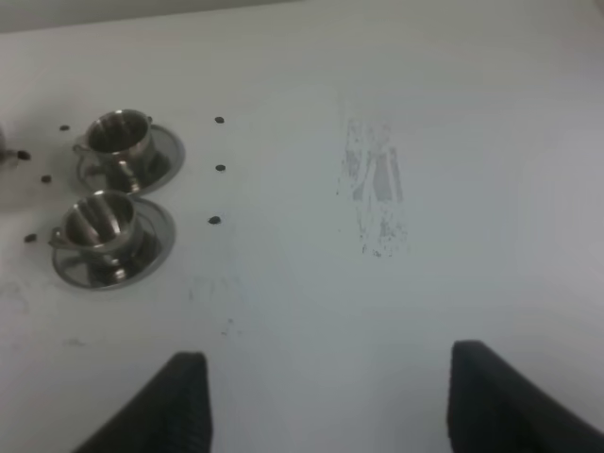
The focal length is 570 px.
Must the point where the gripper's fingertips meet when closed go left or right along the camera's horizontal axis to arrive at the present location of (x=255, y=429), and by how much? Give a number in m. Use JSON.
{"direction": "left", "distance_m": 0.033}

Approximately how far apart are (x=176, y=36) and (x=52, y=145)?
207 mm

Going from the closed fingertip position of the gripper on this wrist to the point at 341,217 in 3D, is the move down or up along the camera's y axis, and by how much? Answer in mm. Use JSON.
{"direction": "up", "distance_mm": 42}

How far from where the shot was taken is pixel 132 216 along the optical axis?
0.444m

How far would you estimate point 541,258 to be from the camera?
429 mm

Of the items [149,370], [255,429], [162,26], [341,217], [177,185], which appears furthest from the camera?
[162,26]

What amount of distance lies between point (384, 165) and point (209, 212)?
160 millimetres

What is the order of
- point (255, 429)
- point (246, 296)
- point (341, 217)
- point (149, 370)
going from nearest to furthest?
point (255, 429)
point (149, 370)
point (246, 296)
point (341, 217)

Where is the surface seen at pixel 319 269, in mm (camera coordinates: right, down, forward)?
(15, 30, 440)

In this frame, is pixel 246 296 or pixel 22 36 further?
pixel 22 36

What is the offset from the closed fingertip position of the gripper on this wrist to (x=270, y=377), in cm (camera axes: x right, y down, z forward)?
(-2.5, 6.9, 26.8)

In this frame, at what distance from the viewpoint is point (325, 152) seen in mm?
525

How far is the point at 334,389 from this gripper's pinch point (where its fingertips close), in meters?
0.269

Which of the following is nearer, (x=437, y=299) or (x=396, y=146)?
(x=437, y=299)

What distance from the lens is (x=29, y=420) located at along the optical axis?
90 millimetres

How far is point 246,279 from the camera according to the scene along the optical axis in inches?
17.37

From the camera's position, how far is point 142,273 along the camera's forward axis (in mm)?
449

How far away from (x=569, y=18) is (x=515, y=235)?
0.318m

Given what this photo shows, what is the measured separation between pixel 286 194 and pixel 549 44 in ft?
1.084

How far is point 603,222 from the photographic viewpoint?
0.445 meters

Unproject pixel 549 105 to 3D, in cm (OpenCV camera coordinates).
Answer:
(23.2, -11.7, 53.5)

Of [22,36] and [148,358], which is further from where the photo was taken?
[22,36]

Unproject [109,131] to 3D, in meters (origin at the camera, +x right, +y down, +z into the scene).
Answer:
(-0.173, -0.090, 0.518)

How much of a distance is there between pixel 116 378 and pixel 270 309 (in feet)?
0.382

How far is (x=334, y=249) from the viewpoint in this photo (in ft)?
1.480

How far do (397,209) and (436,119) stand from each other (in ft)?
0.396

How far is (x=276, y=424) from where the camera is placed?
0.367 m
